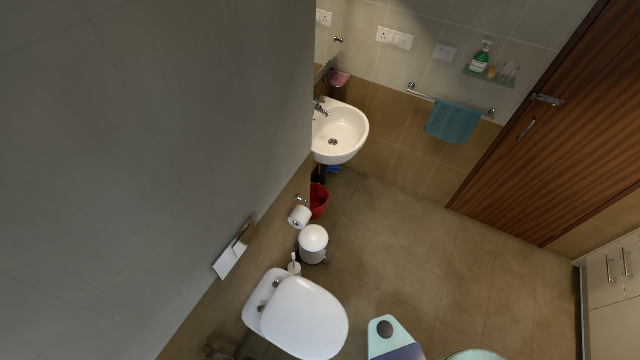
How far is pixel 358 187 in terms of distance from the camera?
103.56 inches

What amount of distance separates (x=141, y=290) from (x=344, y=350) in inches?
58.48

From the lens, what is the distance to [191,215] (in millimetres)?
836

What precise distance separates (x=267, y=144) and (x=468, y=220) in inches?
81.87

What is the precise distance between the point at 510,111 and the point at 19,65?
2.031 m

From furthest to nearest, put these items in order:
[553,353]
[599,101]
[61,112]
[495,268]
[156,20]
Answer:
[495,268] > [553,353] > [599,101] > [156,20] > [61,112]

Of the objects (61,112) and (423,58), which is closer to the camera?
(61,112)

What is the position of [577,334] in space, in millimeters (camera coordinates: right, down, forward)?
(1759, 1055, 1971)

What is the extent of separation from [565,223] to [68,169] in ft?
8.896

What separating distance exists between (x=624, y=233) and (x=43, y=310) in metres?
2.883

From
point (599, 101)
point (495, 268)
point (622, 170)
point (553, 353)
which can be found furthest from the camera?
point (495, 268)

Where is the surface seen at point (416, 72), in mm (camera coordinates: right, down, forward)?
(603, -672, 1804)

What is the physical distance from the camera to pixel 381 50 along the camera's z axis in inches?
71.28

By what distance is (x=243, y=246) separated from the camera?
1.216 metres

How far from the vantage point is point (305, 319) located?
1527mm

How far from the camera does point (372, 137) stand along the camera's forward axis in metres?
2.363

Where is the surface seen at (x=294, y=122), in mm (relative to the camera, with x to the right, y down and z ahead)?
(-108, -244, 1226)

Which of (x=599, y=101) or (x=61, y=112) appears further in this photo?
(x=599, y=101)

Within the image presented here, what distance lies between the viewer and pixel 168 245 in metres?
0.797

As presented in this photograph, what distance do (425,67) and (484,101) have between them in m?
0.407

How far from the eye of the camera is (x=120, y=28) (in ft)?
1.522

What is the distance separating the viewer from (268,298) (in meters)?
1.630

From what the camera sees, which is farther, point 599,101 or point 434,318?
point 434,318
